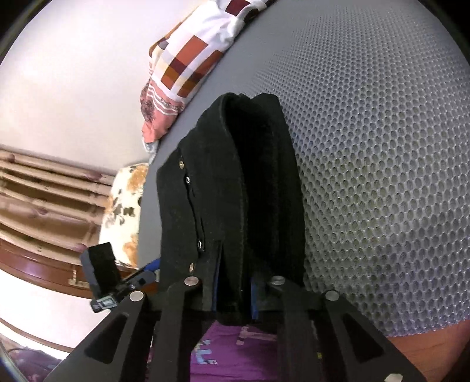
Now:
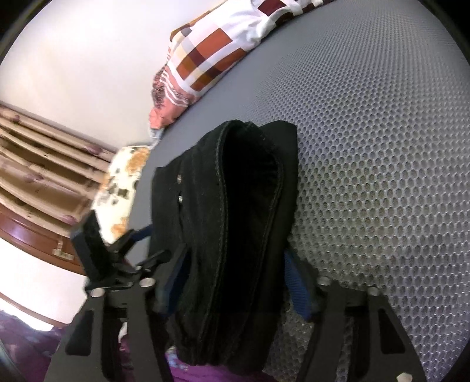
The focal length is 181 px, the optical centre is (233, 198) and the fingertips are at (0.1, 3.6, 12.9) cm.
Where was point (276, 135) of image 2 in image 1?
[268, 107]
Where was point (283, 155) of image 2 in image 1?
[278, 127]
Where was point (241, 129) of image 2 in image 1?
[235, 101]
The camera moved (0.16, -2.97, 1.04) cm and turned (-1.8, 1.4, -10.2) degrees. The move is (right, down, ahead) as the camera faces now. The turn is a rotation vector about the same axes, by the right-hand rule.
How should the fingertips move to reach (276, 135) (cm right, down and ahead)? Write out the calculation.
Same point in image 1: (268, 107)
Lens distortion: too large to triangulate
Depth ≈ 15.4 cm
Right of the camera ≈ 3.9 cm
Down from the camera ≈ -5.7 cm
From the fingertips = (right, down, depth) - fingertips = (3.9, -5.7, 15.4) - (0.1, 3.6, 12.9) = (3.8, -9.3, 2.5) cm
Between the fingers? no
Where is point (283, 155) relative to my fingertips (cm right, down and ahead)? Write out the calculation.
Same point in image 1: (278, 127)
Lens distortion: too large to triangulate
Depth ≈ 14.0 cm
Right of the camera ≈ 4.1 cm
Down from the camera ≈ -3.5 cm
From the fingertips = (right, down, depth) - fingertips = (4.1, -3.5, 14.0) - (0.1, 3.6, 12.9) = (4.0, -7.1, 1.1) cm
Between the fingers? no
